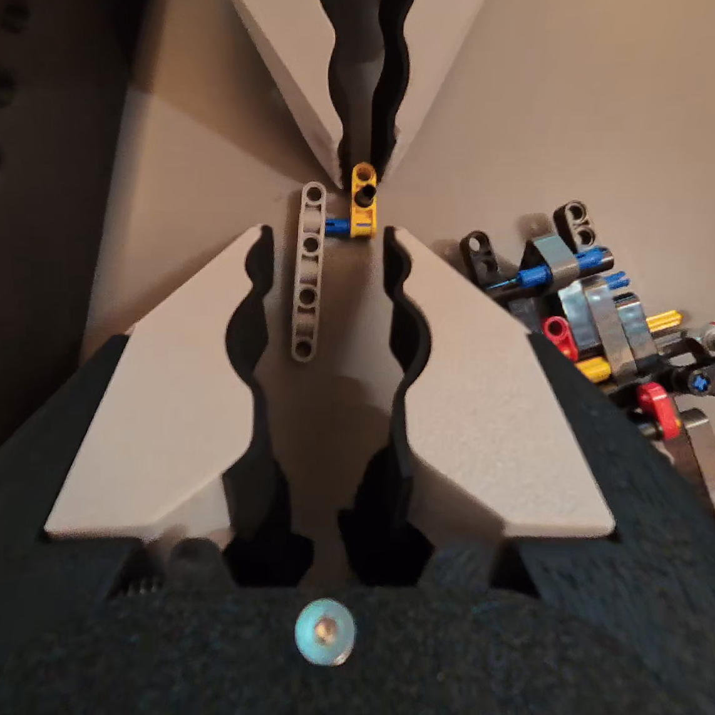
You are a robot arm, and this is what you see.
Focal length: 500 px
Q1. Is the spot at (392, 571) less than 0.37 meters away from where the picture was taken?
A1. Yep

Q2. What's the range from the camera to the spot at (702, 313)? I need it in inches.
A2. Roughly 6.9 inches

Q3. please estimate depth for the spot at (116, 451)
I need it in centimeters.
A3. Roughly 7.3 centimeters

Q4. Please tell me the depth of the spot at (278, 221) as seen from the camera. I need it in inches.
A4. Roughly 6.2 inches

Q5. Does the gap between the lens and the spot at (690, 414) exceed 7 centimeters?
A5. Yep

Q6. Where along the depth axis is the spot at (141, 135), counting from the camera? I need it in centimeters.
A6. Roughly 15.1 centimeters

